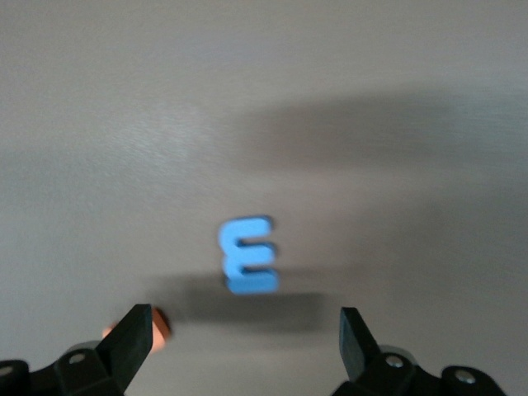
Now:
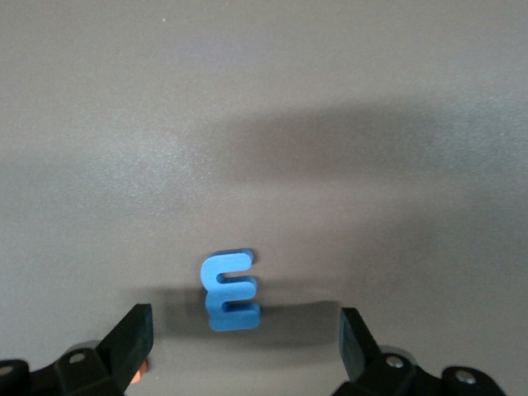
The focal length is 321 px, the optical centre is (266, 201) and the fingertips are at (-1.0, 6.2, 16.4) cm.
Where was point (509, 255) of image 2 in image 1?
[516, 242]
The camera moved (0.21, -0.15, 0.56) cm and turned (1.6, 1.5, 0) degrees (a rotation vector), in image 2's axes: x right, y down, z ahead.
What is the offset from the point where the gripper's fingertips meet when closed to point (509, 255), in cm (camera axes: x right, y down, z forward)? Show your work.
Match in image 1: (516, 242)
Lens distortion: small
Corrected for the turn = (516, 242) rotated by (-1.6, -1.5, 0) degrees = (504, 250)
Shift in x = 504 - 509 = -5 px, too small to triangulate
Estimated depth ≈ 14.5 cm
Right of the camera = (x - centre x) · depth / focal length = (509 - 266) · 14.5 / 321 = 11.0 cm
Down from the camera = (y - centre y) · depth / focal length = (255 - 201) · 14.5 / 321 = 2.4 cm
From the fingertips = (right, down, depth) - fingertips = (11.0, 2.4, 14.5) - (-1.0, 6.2, 16.4) = (12.0, -3.8, -1.9) cm
If I closed now, would that point be between the fingertips? no
